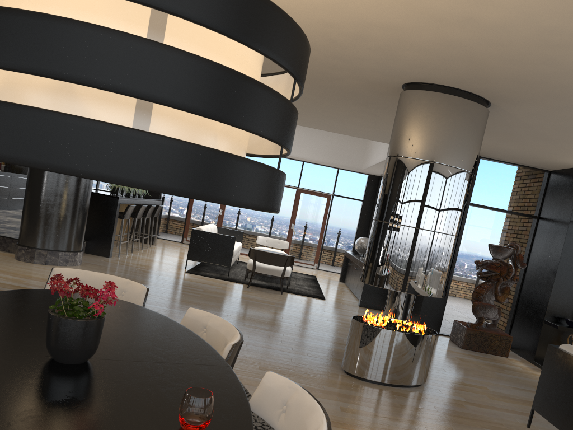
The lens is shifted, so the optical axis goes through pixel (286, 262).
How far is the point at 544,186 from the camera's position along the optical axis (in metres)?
7.37

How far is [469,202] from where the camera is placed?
7.29 meters

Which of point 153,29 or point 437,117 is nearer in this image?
point 153,29

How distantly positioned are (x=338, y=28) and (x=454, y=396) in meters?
3.40

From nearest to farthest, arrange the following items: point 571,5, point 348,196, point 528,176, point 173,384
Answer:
point 173,384, point 571,5, point 528,176, point 348,196

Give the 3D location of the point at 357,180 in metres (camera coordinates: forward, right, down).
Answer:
(13.05, 1.87, -2.16)

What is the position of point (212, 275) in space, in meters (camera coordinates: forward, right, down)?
(8.73, -1.31, 0.24)

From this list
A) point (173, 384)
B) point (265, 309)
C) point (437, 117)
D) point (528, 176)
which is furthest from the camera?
point (528, 176)

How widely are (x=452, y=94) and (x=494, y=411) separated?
2860 mm

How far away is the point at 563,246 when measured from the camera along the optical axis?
662 centimetres

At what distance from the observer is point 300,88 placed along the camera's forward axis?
2.50ft

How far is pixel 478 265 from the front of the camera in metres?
7.00

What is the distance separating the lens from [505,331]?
763 cm

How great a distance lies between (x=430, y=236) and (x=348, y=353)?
1.33 m

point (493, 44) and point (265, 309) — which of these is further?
point (265, 309)

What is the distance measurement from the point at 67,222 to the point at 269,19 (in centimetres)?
712

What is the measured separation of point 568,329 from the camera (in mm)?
6389

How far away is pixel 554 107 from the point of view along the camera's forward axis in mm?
4279

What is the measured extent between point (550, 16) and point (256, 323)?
14.0 ft

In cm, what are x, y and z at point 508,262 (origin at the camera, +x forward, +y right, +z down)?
(706, 318, 0)

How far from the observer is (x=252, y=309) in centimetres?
671

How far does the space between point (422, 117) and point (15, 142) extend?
423 cm

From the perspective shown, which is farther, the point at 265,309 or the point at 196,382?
the point at 265,309
